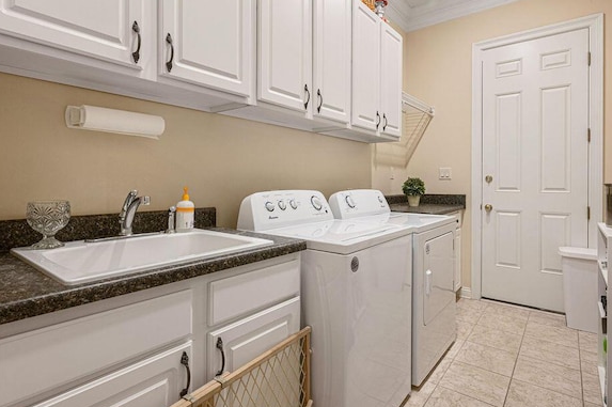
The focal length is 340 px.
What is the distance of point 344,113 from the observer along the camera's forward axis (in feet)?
6.87

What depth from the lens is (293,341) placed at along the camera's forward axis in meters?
1.27

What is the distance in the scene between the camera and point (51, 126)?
4.08ft

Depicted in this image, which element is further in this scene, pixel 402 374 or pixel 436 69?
pixel 436 69

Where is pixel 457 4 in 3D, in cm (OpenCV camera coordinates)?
(149, -194, 328)

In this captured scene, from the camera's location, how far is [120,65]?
112 centimetres

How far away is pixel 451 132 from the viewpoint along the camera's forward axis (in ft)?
11.1

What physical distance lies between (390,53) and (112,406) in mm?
2609

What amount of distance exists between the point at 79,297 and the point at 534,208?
11.0ft

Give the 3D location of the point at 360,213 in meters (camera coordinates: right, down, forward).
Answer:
(0.38, 0.07, 2.33)

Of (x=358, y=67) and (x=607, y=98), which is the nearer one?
(x=358, y=67)

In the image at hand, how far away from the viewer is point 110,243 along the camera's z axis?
1256 millimetres

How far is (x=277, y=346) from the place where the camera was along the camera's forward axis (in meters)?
1.19

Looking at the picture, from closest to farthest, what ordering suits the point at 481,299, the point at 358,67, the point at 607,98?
the point at 358,67 → the point at 607,98 → the point at 481,299

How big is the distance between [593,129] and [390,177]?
1664 mm

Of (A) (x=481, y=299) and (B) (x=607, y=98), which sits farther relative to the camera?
(A) (x=481, y=299)

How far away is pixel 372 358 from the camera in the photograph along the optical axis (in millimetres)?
1448

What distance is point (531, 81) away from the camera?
2.95m

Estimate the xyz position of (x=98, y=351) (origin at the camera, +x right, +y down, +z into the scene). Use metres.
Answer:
(-0.47, 0.33, 0.78)

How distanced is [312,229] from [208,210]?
52 cm

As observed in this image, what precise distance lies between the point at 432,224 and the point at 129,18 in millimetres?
1686

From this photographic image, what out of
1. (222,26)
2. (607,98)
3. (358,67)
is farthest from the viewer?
(607,98)

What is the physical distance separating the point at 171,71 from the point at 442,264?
1755 mm
